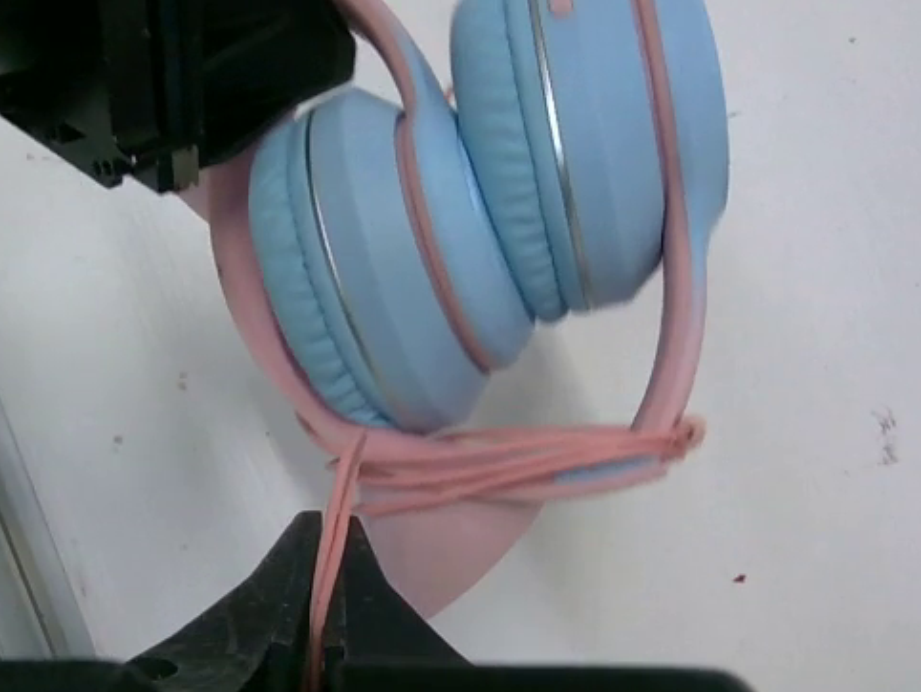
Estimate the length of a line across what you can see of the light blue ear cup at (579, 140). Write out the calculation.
True size ≈ 3.7 cm
Edges: (473, 157), (653, 129)
Size in pixels = sqrt((653 - 473)^2 + (157 - 129)^2) = 182 px
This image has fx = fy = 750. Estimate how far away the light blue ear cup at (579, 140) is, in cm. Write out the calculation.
Depth = focal length * true size / size in pixels = 750 * 3.7 / 182 = 15.2 cm
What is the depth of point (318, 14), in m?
0.194
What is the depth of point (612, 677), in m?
0.033
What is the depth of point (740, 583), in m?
0.350
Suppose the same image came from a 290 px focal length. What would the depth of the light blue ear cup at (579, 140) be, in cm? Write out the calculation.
Depth = focal length * true size / size in pixels = 290 * 3.7 / 182 = 5.9 cm
